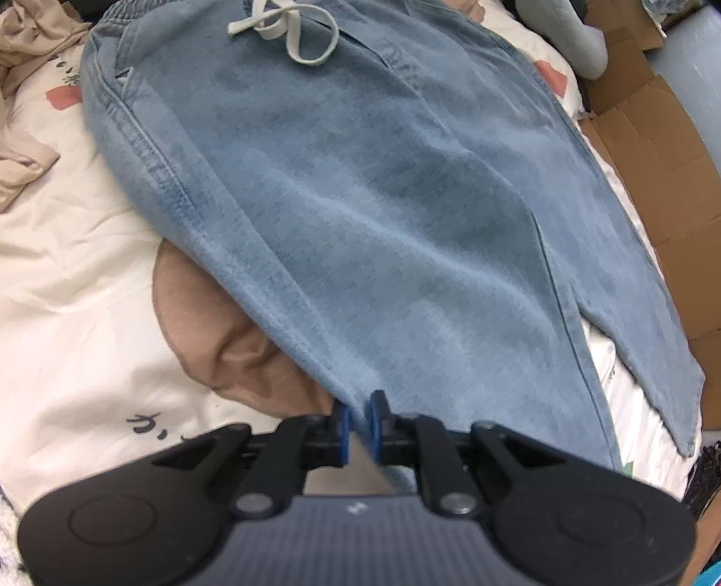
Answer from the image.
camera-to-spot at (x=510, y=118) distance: 32.6 centimetres
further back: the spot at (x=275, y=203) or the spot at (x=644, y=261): the spot at (x=644, y=261)
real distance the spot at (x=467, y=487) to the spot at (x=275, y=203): 19.1 centimetres
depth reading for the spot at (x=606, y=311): 31.8 centimetres
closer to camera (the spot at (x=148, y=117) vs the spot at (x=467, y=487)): the spot at (x=467, y=487)
